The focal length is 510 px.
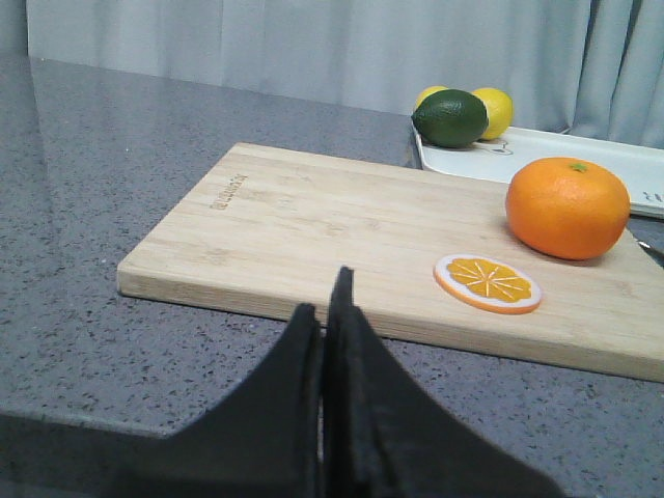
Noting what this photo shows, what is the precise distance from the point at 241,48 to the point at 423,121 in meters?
0.320

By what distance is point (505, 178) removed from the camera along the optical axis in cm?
52.5

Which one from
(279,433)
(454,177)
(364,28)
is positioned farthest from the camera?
(364,28)

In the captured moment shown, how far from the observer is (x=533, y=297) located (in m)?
0.274

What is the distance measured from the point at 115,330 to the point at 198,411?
6.5 centimetres

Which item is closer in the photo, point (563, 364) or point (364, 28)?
point (563, 364)

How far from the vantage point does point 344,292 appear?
4.92 inches

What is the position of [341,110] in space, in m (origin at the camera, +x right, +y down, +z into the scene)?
(0.013, -0.168, 0.742)

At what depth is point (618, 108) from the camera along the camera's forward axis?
743mm

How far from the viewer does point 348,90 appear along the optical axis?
30.02 inches

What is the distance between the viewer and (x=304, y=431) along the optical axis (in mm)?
74

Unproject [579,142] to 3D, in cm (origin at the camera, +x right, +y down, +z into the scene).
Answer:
(33.7, -11.4, 70.0)

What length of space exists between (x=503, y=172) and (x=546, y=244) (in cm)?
23.8

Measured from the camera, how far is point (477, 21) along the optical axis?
2.328ft

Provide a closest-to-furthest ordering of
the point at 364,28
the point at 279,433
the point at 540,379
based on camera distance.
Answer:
the point at 279,433
the point at 540,379
the point at 364,28

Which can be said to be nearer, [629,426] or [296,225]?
[629,426]

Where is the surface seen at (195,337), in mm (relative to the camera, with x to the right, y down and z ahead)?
(-64, 52, 238)

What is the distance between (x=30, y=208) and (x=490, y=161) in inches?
17.80

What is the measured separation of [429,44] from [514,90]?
0.144 m

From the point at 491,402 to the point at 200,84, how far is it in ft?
2.205

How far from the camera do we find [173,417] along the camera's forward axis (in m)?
0.194

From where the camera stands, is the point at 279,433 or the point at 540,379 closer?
the point at 279,433

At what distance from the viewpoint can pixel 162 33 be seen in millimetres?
748
